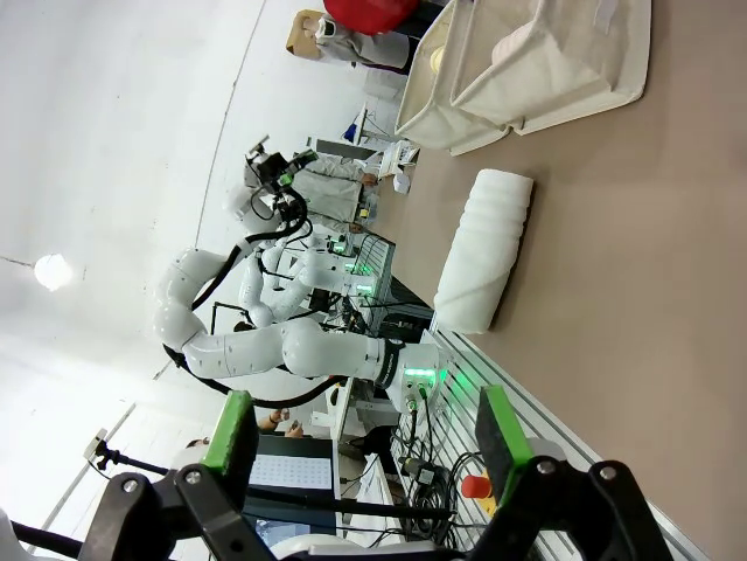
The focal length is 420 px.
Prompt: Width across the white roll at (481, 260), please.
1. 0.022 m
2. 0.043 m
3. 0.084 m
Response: 3

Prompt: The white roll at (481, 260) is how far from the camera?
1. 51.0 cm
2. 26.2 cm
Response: 1

